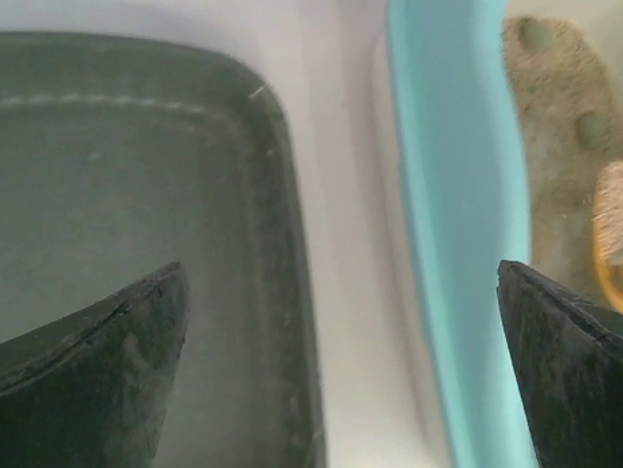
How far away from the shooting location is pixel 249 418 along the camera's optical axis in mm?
386

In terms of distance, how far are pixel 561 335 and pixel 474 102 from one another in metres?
0.231

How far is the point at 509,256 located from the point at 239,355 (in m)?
0.205

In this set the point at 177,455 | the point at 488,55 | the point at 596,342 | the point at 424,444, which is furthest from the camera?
the point at 424,444

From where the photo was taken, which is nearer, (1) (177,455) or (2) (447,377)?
(2) (447,377)

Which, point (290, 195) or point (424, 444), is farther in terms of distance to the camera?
point (424, 444)

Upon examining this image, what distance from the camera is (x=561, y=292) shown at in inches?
4.43

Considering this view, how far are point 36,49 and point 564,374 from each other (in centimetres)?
33.6

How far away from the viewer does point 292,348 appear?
0.367 metres

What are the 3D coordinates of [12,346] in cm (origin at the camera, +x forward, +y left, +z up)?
(9.4, 5.1, -1.9)

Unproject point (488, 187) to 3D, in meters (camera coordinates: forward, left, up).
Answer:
(0.303, -0.105, 0.028)

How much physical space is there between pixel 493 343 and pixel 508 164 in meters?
0.108

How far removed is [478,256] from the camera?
31.4cm

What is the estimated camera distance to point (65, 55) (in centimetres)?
33.1

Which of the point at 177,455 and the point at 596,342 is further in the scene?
the point at 177,455

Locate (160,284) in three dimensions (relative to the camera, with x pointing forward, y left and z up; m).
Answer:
(0.131, 0.037, -0.012)

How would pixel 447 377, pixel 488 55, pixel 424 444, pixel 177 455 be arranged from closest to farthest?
pixel 488 55 < pixel 447 377 < pixel 177 455 < pixel 424 444

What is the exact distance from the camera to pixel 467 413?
0.333 m

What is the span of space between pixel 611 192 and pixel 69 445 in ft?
1.261

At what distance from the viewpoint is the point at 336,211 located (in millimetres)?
428

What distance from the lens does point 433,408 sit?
14.76 inches

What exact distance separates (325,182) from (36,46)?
8.62 inches

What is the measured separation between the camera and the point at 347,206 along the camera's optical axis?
16.97 inches
